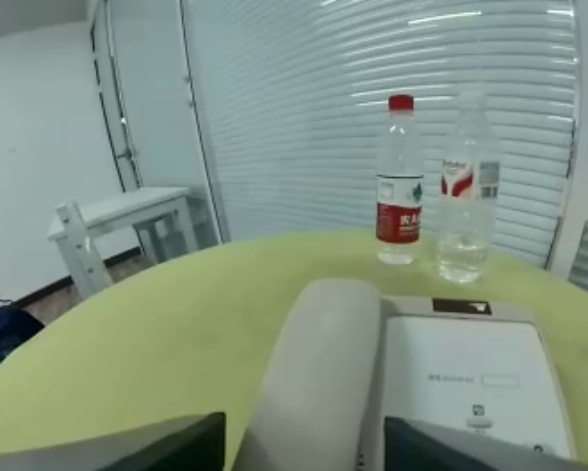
In this picture, how far from the camera is the red-capped bottle at 398,211 (inches)? Number only.

13.8

Work out how far the surface at 179,197 is from the camera's viewpoint. (in inches) Number only.

46.1

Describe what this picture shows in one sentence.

Two clear plastic bottles and a pale desk telephone sit on a round yellow-green table, with closed white blinds behind glass and a small white table in the background.

How far off is the surface at 202,195 from whoever took this picture (inches)? Number only.

46.3

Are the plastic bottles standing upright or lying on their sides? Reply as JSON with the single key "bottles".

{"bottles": "upright"}

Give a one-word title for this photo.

Tabletop

